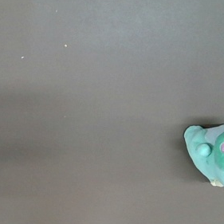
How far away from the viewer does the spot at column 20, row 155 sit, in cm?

Somewhere near 60.7cm.

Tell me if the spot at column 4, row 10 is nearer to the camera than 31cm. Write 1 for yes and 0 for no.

0

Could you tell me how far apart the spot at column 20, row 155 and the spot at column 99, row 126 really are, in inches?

Looks like 6.7in.

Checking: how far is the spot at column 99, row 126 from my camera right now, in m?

It's roughly 0.618m from the lens.

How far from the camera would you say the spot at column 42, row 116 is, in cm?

Depth: 59.9cm.

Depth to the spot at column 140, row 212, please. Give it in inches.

The camera is 26.3in from the spot at column 140, row 212.

